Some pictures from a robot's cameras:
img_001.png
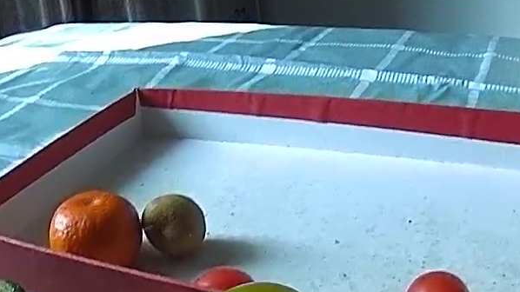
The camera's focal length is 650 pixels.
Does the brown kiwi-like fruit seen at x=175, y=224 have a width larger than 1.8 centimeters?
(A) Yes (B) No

(A) Yes

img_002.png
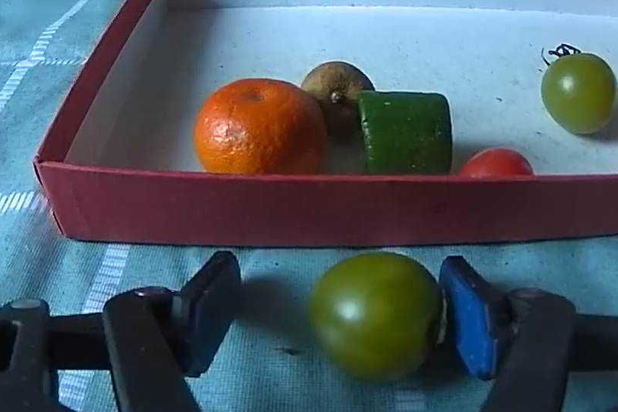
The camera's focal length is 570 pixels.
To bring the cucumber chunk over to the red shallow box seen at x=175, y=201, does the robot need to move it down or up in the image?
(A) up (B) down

(B) down

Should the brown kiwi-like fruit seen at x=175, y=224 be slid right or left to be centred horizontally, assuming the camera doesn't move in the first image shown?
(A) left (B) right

(B) right

